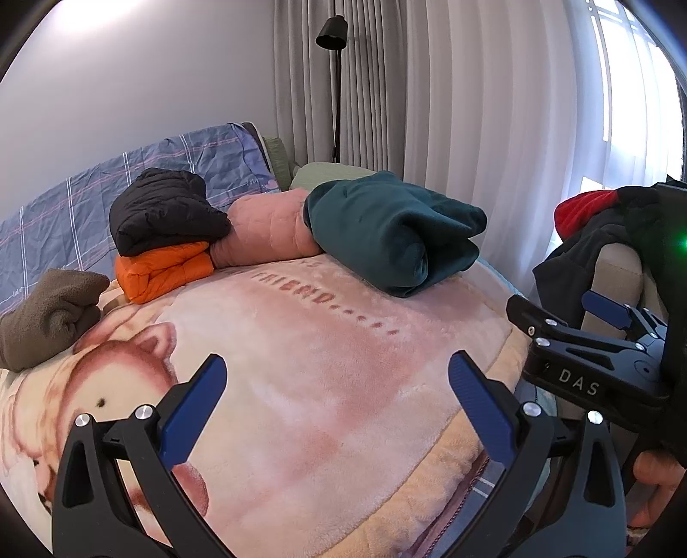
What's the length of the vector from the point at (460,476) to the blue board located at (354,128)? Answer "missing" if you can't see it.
missing
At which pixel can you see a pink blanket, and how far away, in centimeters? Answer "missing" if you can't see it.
(326,378), 25.3cm
